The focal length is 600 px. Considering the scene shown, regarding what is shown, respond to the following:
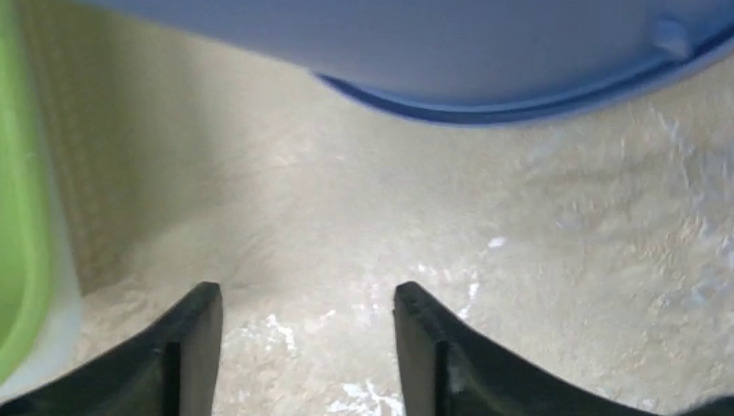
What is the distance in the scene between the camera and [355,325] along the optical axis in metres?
0.24

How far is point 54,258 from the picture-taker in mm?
243

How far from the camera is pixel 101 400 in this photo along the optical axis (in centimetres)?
7.3

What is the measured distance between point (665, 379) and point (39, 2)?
368 mm

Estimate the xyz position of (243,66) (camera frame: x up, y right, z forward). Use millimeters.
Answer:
(62, -55, 261)

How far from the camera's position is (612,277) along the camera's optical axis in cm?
19.0

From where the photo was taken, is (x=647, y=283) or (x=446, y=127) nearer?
(x=647, y=283)

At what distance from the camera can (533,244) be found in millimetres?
201

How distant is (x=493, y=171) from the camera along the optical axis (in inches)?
8.14

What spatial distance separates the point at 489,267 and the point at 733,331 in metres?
0.07

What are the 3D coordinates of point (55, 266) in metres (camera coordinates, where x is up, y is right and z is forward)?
(-0.025, -0.133, 0.242)

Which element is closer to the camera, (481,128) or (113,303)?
(481,128)

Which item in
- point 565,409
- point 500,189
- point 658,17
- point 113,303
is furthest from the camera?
point 113,303

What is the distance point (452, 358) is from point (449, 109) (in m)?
0.13

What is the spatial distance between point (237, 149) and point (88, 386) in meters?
0.20

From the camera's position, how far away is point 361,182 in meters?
0.23

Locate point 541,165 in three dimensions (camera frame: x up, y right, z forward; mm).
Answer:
(13, 56, 198)

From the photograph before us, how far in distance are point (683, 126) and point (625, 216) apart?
30mm

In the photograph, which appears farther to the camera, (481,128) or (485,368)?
(481,128)

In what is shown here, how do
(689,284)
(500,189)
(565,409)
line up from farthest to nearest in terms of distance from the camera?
(500,189) > (689,284) > (565,409)

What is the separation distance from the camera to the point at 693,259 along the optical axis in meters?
0.18

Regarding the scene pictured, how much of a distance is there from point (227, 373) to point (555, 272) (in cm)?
16.2

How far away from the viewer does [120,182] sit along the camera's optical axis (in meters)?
0.31
